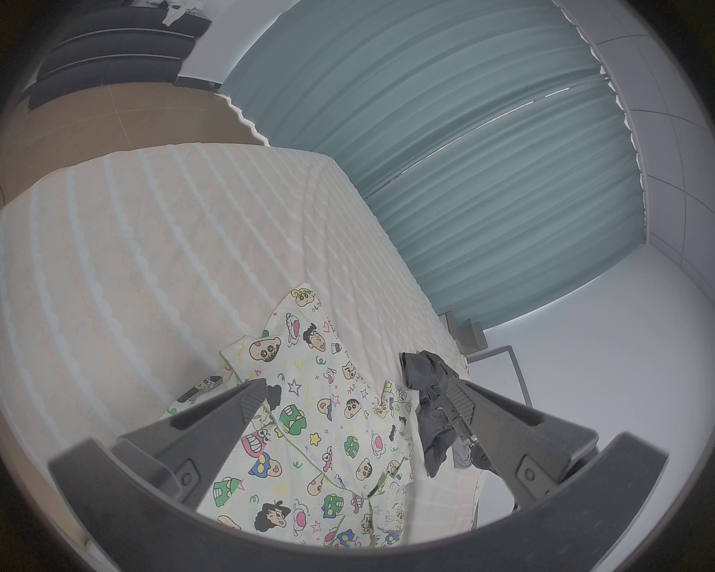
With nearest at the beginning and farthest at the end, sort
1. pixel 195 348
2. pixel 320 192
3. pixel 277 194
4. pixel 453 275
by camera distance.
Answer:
pixel 195 348 → pixel 277 194 → pixel 320 192 → pixel 453 275

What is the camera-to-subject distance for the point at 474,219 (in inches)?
48.37

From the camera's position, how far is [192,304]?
0.226m

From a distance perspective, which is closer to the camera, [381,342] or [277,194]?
[277,194]

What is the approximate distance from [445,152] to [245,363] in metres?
1.467

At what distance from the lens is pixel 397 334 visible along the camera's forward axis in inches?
28.29

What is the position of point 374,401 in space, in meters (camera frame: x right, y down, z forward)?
(0.044, 0.297, 0.445)

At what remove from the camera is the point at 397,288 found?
0.925 m

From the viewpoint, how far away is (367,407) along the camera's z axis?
0.414 m

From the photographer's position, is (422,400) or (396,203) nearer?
(422,400)

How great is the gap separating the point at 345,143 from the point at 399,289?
1068mm

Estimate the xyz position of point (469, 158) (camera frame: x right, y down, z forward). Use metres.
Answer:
(0.743, -0.835, 1.018)

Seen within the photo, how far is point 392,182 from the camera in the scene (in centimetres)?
123.3

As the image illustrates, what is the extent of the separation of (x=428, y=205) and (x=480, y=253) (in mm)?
579

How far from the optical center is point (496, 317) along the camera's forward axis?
5.386 ft

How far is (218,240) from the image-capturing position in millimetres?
301

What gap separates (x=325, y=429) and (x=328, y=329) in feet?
0.666

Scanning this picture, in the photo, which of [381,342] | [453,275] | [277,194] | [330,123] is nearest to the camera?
[277,194]

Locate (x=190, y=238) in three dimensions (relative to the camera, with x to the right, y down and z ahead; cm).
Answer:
(-27.8, -7.7, 25.6)

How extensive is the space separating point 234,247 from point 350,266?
0.389 meters

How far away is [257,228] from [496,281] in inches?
70.01

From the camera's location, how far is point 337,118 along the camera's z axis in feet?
3.487

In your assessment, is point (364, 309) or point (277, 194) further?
point (364, 309)
